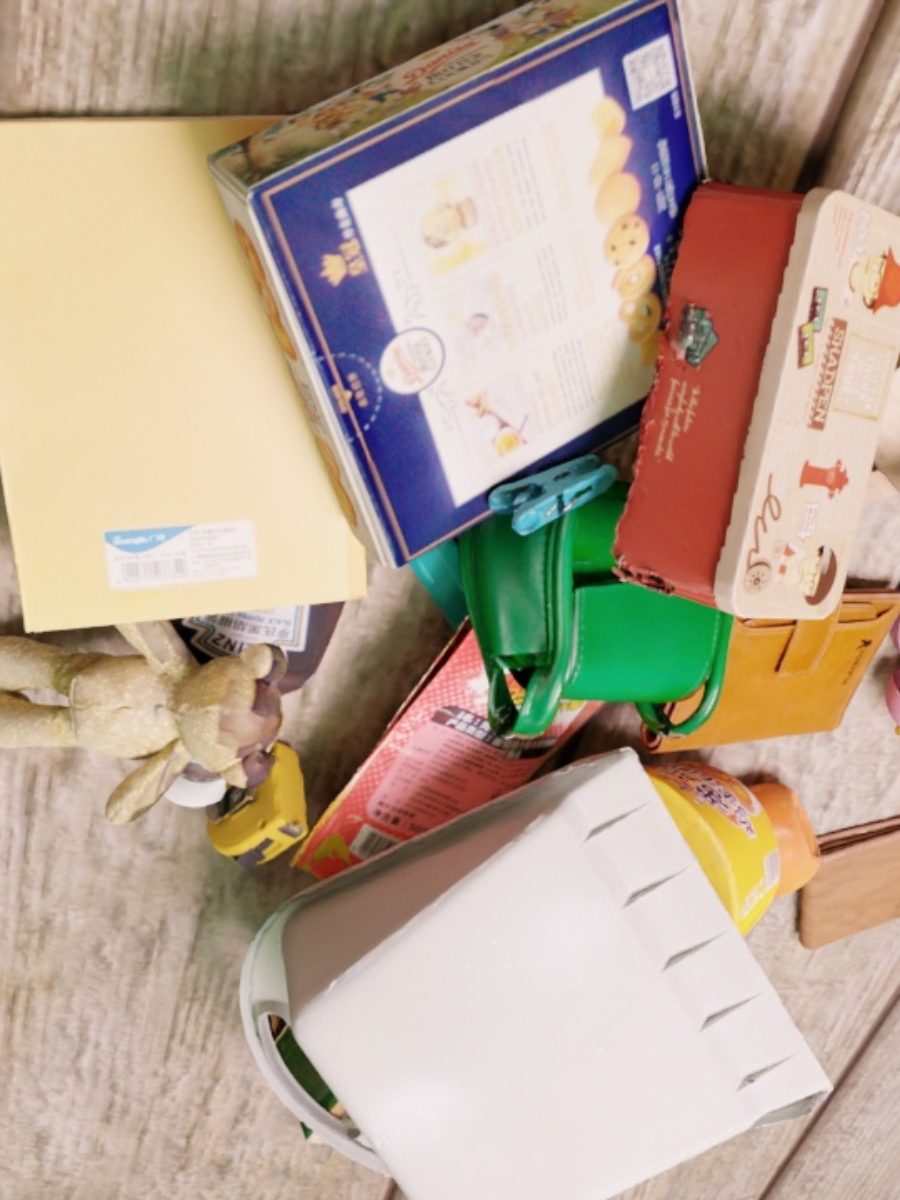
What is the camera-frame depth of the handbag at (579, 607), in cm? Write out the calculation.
Edge pixels: (468, 618), (732, 618)
Real span across the line of sight ≈ 12.2 cm
Span in pixels = 732 - 468 = 264 px
Focal length ≈ 1530 px
Depth = focal length * real span / span in pixels = 1530 * 12.2 / 264 = 70.7 cm
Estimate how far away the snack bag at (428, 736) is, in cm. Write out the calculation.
Edge pixels: (474, 632), (298, 868)
Real span across the line of sight ≈ 15.2 cm
Span in pixels = sqrt((474 - 298)^2 + (868 - 632)^2) = 294 px
Depth = focal length * real span / span in pixels = 1530 * 15.2 / 294 = 79.1 cm
